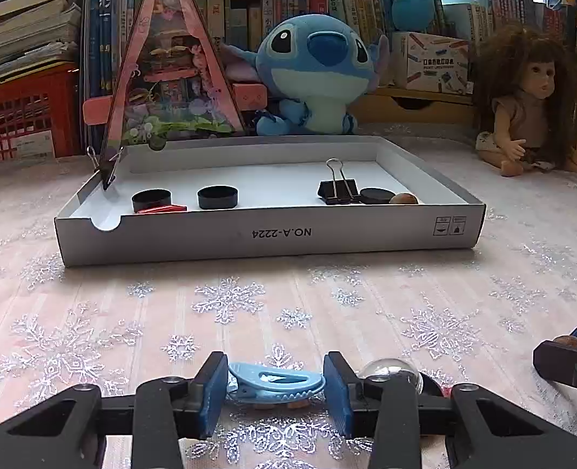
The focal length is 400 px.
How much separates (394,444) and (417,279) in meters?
0.190

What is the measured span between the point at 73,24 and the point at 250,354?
0.510 meters

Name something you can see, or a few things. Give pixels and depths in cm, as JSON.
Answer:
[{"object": "white tray", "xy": [270, 237], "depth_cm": 25.6}, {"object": "blue clip", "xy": [275, 383], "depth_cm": 14.7}]

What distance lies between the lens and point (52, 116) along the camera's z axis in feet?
1.561

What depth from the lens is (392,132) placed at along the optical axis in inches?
22.83

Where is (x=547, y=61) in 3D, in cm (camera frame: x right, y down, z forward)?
(39.0, -26.9, 47.6)

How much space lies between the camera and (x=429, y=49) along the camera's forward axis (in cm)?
57.4

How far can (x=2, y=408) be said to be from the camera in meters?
0.134

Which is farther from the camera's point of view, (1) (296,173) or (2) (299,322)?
(1) (296,173)

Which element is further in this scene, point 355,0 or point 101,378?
point 355,0

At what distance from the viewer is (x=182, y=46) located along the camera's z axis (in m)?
0.424

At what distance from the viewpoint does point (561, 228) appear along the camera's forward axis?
337 mm

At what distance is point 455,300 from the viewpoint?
0.745 ft

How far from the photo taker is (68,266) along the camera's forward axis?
243mm

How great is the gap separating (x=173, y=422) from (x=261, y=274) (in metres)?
0.170

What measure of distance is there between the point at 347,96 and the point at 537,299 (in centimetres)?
33.9

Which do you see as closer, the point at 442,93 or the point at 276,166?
the point at 276,166

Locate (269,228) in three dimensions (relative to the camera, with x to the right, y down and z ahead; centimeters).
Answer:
(-1.2, -0.4, 25.2)
